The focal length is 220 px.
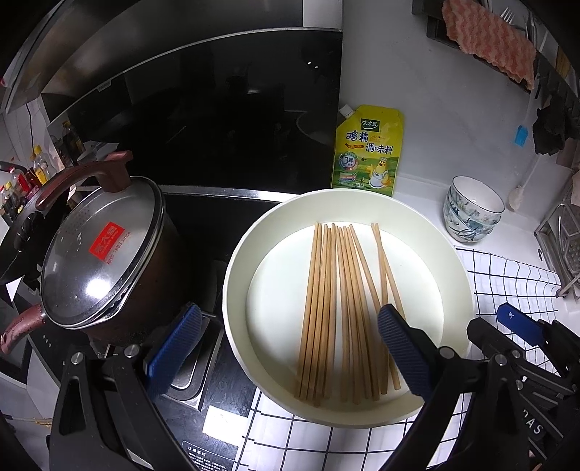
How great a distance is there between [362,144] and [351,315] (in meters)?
0.288

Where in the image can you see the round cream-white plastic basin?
[458, 261]

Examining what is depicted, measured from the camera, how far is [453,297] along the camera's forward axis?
0.745 feet

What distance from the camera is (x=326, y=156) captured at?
0.326 meters

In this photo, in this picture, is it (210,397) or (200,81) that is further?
(200,81)

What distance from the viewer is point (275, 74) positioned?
236 millimetres

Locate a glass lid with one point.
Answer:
[98, 254]

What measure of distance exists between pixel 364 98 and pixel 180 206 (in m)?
0.402

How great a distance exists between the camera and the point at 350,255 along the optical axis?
295 millimetres

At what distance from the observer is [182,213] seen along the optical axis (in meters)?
0.390

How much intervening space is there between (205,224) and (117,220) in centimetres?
21.2

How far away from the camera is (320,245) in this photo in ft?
1.006

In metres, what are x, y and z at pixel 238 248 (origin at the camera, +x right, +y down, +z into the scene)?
(-0.056, 0.006, 0.240)

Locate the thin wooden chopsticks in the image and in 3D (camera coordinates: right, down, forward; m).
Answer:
(331, 308), at (0.049, 0.077, 0.252)

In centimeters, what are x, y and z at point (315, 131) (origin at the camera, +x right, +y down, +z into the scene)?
(3.8, -16.4, 29.7)

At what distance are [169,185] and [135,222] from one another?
1.078 ft

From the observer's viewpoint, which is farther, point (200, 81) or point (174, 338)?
point (200, 81)

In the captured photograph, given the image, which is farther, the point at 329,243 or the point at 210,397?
the point at 329,243

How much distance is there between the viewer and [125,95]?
27.7 cm

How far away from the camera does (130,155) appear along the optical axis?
172mm
